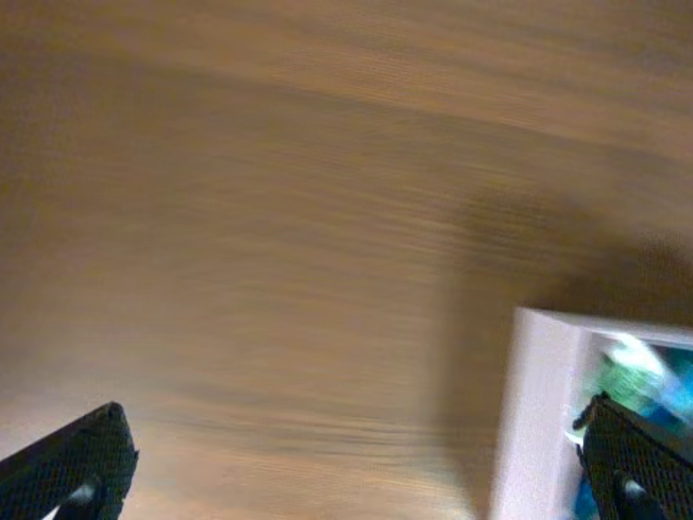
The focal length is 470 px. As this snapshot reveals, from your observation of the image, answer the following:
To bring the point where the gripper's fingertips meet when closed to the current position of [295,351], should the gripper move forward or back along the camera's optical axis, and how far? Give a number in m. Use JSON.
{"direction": "forward", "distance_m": 0.262}

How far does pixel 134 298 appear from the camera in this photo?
0.359 metres

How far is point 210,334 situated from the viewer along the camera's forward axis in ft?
1.175

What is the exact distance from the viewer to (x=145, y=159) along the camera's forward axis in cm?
35.8

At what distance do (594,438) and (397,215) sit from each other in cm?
27.5

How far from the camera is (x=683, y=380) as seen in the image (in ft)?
1.079

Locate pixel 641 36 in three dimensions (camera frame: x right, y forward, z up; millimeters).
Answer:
(231, 355, 175)

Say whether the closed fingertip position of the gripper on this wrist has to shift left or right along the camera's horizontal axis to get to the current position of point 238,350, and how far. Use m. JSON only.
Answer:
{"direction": "left", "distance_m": 0.083}

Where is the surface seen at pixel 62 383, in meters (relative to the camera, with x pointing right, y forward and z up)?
(-0.214, 0.358, -0.093)

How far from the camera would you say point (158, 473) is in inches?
14.06

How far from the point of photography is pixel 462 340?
14.06 inches

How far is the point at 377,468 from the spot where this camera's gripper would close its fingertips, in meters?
0.292

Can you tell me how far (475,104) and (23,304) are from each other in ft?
1.227

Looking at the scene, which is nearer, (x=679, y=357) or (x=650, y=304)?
(x=679, y=357)

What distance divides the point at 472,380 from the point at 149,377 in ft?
0.808

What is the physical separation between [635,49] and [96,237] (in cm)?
44.0

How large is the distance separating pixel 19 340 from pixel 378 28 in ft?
1.184

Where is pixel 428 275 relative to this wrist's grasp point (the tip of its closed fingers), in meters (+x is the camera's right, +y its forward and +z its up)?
(0.060, 0.261, 0.022)

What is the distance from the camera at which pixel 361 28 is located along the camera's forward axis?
359 mm

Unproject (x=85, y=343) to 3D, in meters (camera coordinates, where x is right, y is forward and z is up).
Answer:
(-0.196, 0.358, -0.063)

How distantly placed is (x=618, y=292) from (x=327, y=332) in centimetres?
22.9

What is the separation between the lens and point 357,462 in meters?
0.357

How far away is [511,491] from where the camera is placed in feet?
1.136
